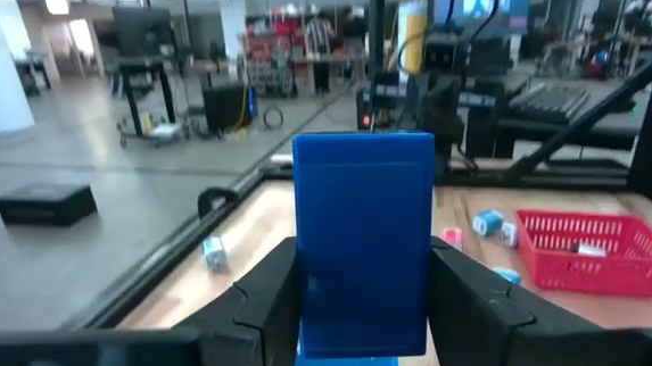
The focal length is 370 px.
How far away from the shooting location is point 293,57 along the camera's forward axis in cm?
481.8

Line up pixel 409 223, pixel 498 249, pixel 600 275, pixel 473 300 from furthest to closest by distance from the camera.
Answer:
1. pixel 498 249
2. pixel 600 275
3. pixel 409 223
4. pixel 473 300

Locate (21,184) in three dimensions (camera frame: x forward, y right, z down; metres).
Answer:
(3.173, -2.638, 0.015)

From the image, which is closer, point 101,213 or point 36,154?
point 101,213

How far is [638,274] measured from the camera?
0.394 m

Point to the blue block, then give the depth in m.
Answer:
(362,241), 0.091 m

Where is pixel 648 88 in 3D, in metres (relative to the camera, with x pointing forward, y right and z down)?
(0.636, 0.564, -0.166)

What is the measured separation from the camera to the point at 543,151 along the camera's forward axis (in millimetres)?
691

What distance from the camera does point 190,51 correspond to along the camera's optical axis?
15.464ft

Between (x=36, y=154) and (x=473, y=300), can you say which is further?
(x=36, y=154)

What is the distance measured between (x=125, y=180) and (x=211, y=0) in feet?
8.547

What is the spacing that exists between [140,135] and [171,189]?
156.1 centimetres

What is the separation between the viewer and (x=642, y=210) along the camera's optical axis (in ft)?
1.964

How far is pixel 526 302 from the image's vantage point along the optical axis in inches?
2.61

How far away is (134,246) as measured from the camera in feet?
7.165

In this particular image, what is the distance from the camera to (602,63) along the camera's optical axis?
4022 mm

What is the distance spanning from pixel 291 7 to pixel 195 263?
4.688 metres

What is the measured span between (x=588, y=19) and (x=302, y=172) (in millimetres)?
5036
